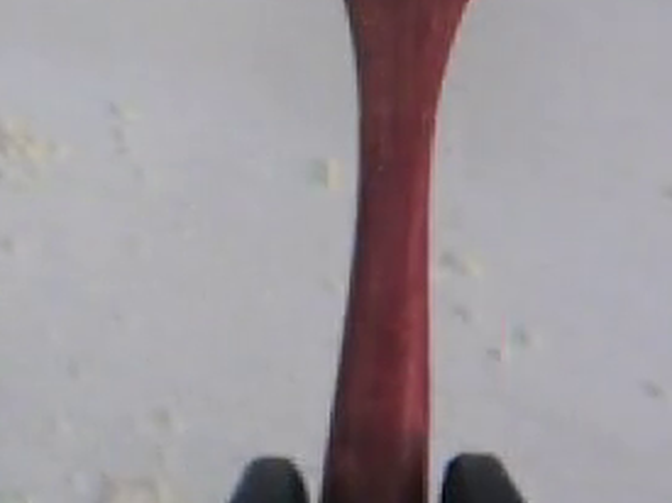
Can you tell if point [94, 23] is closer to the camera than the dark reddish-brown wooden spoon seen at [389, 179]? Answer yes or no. no
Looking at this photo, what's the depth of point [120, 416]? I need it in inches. About 6.8 in.
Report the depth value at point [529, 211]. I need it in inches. Depth: 6.9 in.
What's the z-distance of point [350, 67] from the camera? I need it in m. Approximately 0.186 m.
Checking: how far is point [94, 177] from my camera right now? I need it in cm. It's about 18.7 cm away.
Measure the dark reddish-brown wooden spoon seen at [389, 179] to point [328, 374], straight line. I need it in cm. Around 6.3 cm.
